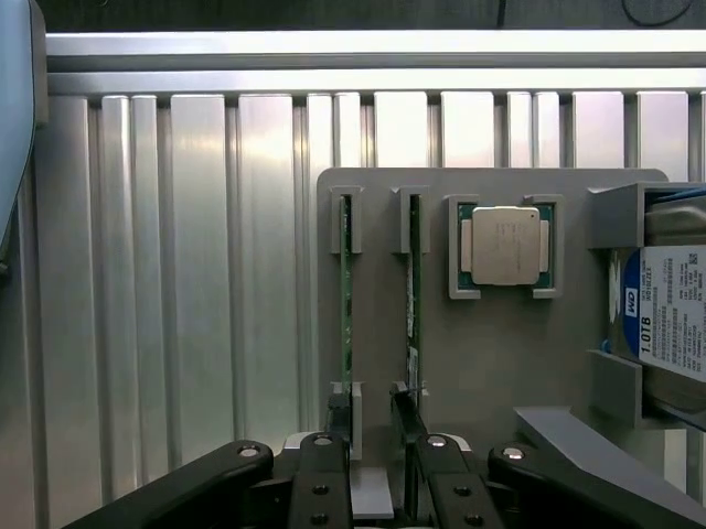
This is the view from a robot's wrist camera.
### Does a 80 millimeters opening suffice to grasp the square silver processor chip across its width? Return a boolean.
true

### What depth would a depth sensor at the camera report for the square silver processor chip?
It's 238 millimeters away.

